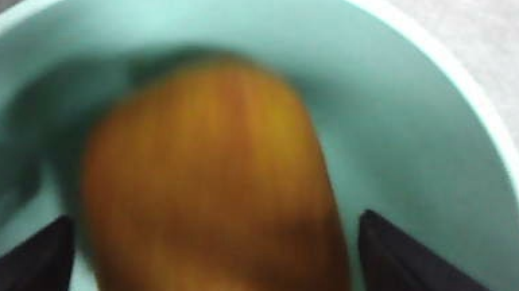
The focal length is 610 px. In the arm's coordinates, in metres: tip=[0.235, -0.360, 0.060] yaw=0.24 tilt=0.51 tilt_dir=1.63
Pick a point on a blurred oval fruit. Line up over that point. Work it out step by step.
Blurred oval fruit: pixel (212, 225)
Going straight down, the gripper lands at: (224, 231)
Offset right in the picture ≈ -0.004 m
Offset up in the picture ≈ 0.002 m
Picture right, in the arm's axes = (cos(yaw), sin(yaw)) = (cos(0.24), sin(0.24)) = (0.971, 0.238)
Picture up, in the arm's axes = (-sin(yaw), cos(yaw)) = (-0.238, 0.971)
Move = offset right * picture right + offset up * picture up = -0.004 * (0.971, 0.238) + 0.002 * (-0.238, 0.971) = (-0.004, 0.001) m
Target = tip + move = (0.235, -0.360) + (-0.004, 0.001) = (0.231, -0.359) m
Distance to move = sqrt((-0.004)^2 + 0.001^2) = 0.004 m
Lined up to begin with (within 0.02 m)? 0.004 < 0.02, so yes
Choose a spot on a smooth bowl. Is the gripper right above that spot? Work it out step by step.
Smooth bowl: pixel (425, 97)
Going straight down, the gripper lands at: (224, 231)
Offset right in the picture ≈ 0.038 m
Offset up in the picture ≈ 0.026 m
Picture right, in the arm's axes = (cos(yaw), sin(yaw)) = (cos(0.24), sin(0.24)) = (0.971, 0.238)
Picture up, in the arm's axes = (-sin(yaw), cos(yaw)) = (-0.238, 0.971)
Move = offset right * picture right + offset up * picture up = 0.038 * (0.971, 0.238) + 0.026 * (-0.238, 0.971) = (0.031, 0.034) m
Target = tip + move = (0.235, -0.360) + (0.031, 0.034) = (0.266, -0.326) m
Distance to move = sqrt(0.031^2 + 0.034^2) = 0.046 m
Lined up (within 0.02 m)? 0.046 >= 0.02, so no
